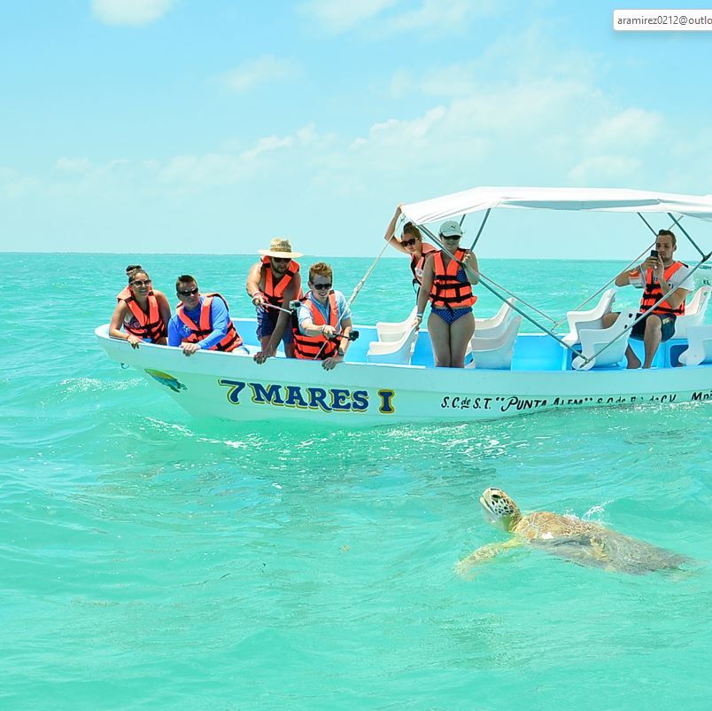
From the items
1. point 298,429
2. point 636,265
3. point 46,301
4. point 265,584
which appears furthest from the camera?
point 46,301

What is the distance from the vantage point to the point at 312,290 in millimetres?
7617

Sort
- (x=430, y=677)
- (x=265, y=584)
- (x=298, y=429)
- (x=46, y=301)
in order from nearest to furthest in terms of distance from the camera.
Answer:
(x=430, y=677), (x=265, y=584), (x=298, y=429), (x=46, y=301)

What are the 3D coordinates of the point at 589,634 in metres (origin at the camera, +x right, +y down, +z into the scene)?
(1.24, 1.49, 4.27)

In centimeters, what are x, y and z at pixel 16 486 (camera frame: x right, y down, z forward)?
(-297, 114, 701)

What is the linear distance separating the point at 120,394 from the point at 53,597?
6599 mm

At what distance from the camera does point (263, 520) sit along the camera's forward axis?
6.10 metres

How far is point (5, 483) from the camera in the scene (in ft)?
23.2

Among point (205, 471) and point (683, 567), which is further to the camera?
point (205, 471)

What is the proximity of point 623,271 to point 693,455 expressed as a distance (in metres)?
2.85

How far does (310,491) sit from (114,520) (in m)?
1.60

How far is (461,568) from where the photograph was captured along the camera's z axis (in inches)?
200

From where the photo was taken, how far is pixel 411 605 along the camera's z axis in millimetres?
4656

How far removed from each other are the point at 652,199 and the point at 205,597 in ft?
19.9

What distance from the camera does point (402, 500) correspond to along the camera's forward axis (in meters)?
6.52

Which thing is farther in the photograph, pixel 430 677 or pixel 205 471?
pixel 205 471

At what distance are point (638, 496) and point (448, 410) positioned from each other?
2331 mm

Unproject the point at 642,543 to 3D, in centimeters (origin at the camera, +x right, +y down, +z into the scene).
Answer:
(193, 126, 538)

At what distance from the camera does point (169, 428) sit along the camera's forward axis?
9.01 meters

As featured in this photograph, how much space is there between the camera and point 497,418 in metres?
8.52

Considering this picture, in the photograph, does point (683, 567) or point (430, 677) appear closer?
point (430, 677)

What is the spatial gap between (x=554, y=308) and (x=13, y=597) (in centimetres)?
2352

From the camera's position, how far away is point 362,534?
5781 mm
